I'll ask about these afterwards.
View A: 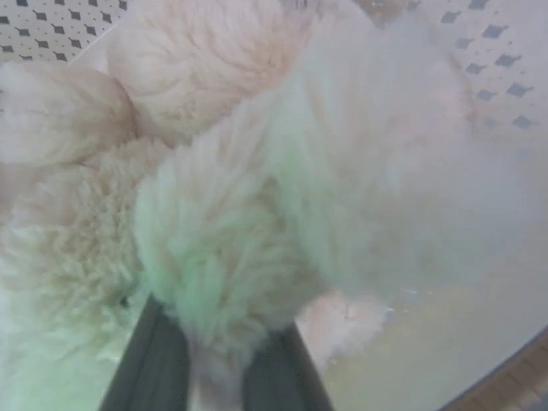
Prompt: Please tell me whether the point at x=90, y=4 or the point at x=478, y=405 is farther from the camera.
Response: point at x=90, y=4

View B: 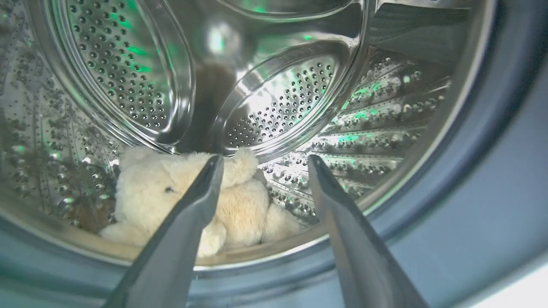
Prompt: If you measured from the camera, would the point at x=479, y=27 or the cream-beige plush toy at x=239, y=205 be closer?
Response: point at x=479, y=27

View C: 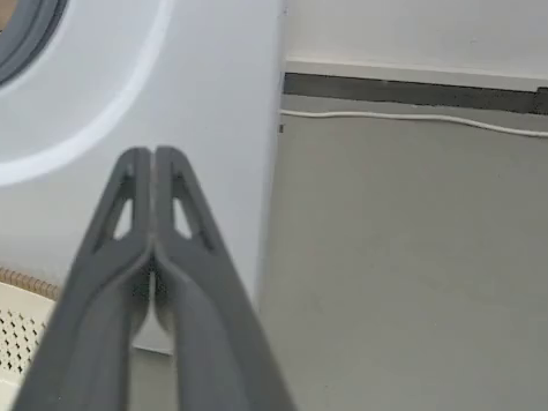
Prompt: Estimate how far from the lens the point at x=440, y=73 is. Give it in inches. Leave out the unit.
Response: 37

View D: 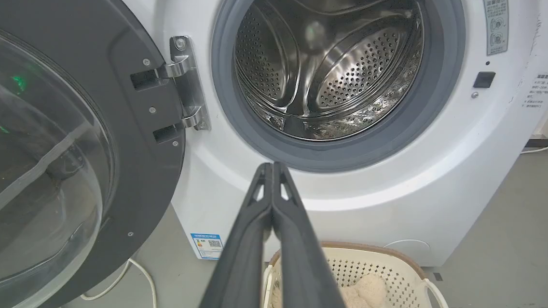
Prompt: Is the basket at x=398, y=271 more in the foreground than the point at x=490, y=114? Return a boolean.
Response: false

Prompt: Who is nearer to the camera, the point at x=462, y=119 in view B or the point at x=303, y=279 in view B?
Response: point at x=462, y=119 in view B

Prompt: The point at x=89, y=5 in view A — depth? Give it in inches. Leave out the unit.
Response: 7

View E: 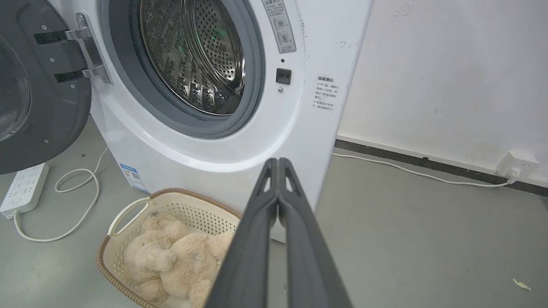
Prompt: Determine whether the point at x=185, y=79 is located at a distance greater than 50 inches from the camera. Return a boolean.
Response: false

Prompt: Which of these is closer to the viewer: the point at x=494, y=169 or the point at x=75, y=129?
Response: point at x=75, y=129

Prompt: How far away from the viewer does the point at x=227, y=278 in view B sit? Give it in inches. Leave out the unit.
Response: 7

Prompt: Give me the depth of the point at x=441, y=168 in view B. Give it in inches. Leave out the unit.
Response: 6

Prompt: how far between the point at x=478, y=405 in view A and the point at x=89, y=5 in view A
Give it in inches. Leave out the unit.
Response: 10

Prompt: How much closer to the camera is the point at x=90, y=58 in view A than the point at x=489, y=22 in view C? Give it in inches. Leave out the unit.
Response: 27

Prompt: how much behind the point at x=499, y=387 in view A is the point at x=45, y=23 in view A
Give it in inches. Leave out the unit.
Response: 2

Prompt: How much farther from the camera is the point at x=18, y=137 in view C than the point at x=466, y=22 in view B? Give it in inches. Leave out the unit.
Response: 12

